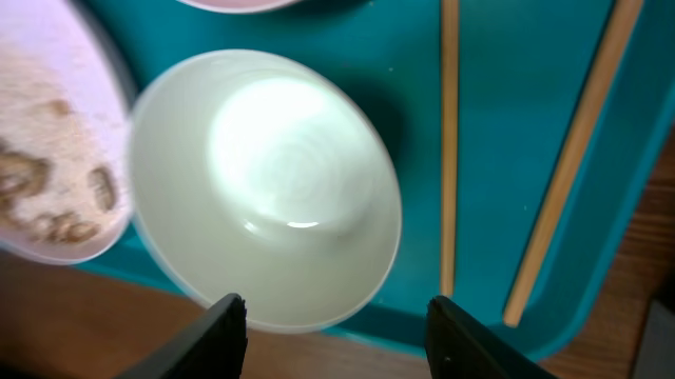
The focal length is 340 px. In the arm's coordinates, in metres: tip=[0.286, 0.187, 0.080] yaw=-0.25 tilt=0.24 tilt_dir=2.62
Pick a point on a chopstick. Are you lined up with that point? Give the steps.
Chopstick: pixel (519, 296)
Where the gripper would land: (370, 211)
Error right in the picture ≈ 0.074 m
Error up in the picture ≈ -0.042 m
Picture right, in the arm's axes = (cos(yaw), sin(yaw)) = (cos(-0.25), sin(-0.25)) = (0.969, -0.247)
Picture up, in the arm's axes = (-sin(yaw), cos(yaw)) = (0.247, 0.969)
Move = error right × picture right + error up × picture up = 0.074 × (0.969, -0.247) + (-0.042) × (0.247, 0.969) = (0.061, -0.059) m
Goal = tip + move = (0.286, 0.187) + (0.061, -0.059) = (0.347, 0.128) m
Length of the move = √(0.061² + (-0.059)²) = 0.085 m
Lined up (within 0.02 m)? 0.085 ≥ 0.02, so no
